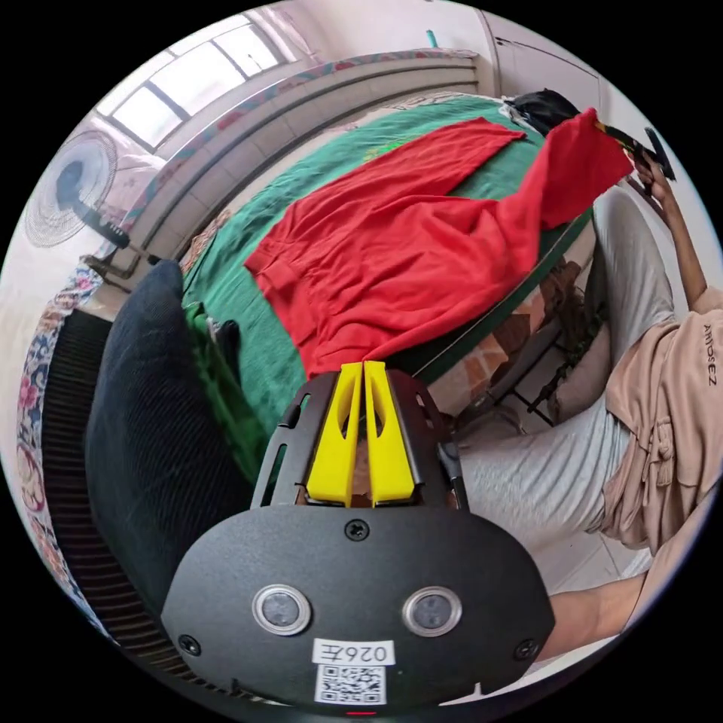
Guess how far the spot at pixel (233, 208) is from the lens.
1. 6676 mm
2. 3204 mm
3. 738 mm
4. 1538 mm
3
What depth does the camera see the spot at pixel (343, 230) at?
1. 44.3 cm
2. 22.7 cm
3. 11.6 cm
1
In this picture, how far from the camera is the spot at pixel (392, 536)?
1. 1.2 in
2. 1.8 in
2
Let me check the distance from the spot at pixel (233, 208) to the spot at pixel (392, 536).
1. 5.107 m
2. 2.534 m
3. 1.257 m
3
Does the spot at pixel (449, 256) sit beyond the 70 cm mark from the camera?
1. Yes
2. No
2
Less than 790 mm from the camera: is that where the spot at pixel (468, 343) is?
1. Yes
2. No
1
